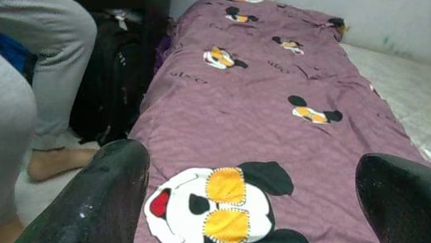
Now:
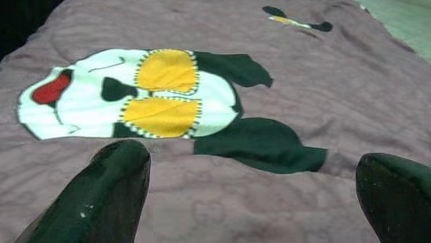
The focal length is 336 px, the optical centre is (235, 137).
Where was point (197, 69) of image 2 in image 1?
[244, 181]
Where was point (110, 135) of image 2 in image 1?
out of view
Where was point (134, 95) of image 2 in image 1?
[208, 208]
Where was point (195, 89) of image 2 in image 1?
[244, 201]
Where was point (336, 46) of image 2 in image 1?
[342, 142]
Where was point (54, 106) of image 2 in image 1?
[165, 218]
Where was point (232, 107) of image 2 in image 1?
[267, 215]
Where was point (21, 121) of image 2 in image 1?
[152, 231]
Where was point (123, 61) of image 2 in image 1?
[197, 177]
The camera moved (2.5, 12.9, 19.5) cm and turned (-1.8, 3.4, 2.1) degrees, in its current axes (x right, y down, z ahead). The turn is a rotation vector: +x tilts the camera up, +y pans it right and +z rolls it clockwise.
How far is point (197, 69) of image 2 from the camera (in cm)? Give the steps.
In image 1: (244, 181)
Lens distortion: small
With the camera's turn undone = (244, 181) rotated by (1.8, -3.4, -2.1) degrees = (225, 170)
Parallax in y = 170 − 69 = 101 px
Pixels from centre = 170 − 137 = 33 px
Depth = (focal length × move down − pixels from centre × move ahead) ÷ parallax = (336 × 12.9 − 33 × 19.5) ÷ 101 = (4334.4 − 643.5) ÷ 101 = 3690.9 ÷ 101 = 36.5 cm
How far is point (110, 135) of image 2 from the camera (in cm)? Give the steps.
In image 1: out of view, so can't triangulate
Depth ≈ 24.1 cm
